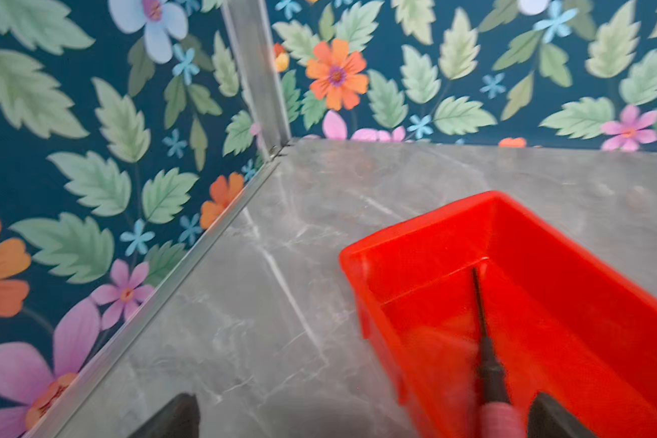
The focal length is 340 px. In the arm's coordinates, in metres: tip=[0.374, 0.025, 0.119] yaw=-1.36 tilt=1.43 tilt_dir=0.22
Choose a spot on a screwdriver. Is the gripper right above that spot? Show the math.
Screwdriver: at (487, 359)
Where the gripper would land: below the image
Error right in the image ~ 0.067 m
Error up in the image ~ 0.070 m
Image right, in the arm's axes = (cos(yaw), sin(yaw)) = (cos(-1.36), sin(-1.36)) = (0.209, -0.978)
Image up, in the arm's axes = (-sin(yaw), cos(yaw)) = (0.978, 0.209)
Move = error right * image right + error up * image up = 0.067 * (0.209, -0.978) + 0.070 * (0.978, 0.209) = (0.082, -0.051) m
Goal = tip + move = (0.374, 0.025) + (0.082, -0.051) = (0.456, -0.026) m
Distance to move = sqrt(0.082**2 + (-0.051)**2) = 0.097 m
Lined up (within 0.02 m)? 0.097 >= 0.02, so no
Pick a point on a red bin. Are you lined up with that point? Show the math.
Red bin: at (643, 333)
Where the gripper would land: below the image
Error right in the image ~ 0.143 m
Error up in the image ~ 0.063 m
Image right, in the arm's axes = (cos(yaw), sin(yaw)) = (cos(-1.36), sin(-1.36)) = (0.209, -0.978)
Image up, in the arm's axes = (-sin(yaw), cos(yaw)) = (0.978, 0.209)
Move = error right * image right + error up * image up = 0.143 * (0.209, -0.978) + 0.063 * (0.978, 0.209) = (0.092, -0.127) m
Goal = tip + move = (0.374, 0.025) + (0.092, -0.127) = (0.466, -0.102) m
Distance to move = sqrt(0.092**2 + (-0.127)**2) = 0.157 m
Lined up (within 0.02 m)? 0.157 >= 0.02, so no
